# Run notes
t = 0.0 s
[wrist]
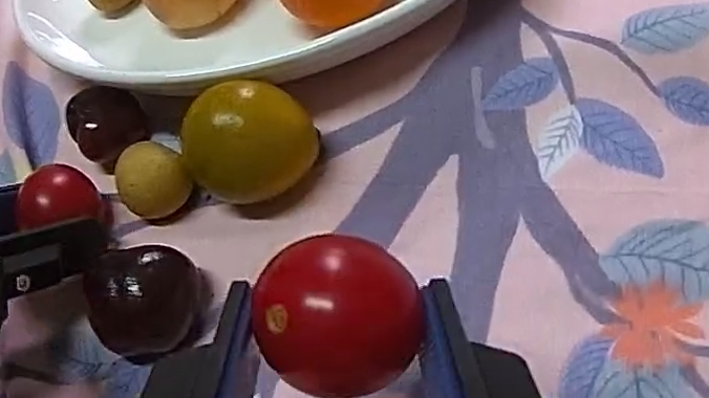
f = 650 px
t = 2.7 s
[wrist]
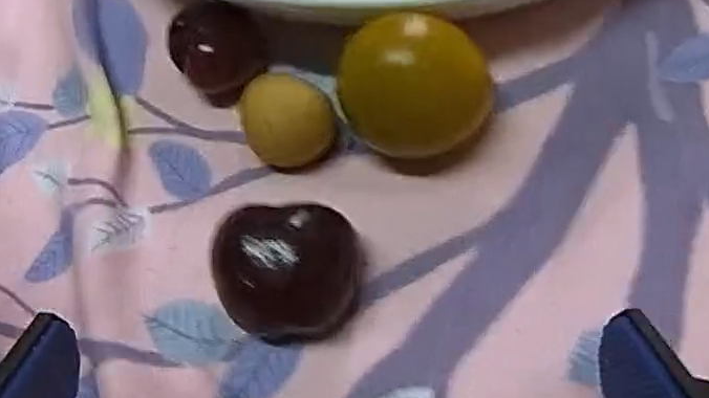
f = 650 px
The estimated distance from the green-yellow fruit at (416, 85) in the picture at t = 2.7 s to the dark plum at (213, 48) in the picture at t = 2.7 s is 6.7 cm.
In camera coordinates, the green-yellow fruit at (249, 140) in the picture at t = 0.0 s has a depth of 19.0 cm.
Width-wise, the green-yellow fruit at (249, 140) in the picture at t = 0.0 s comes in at 4.2 cm.
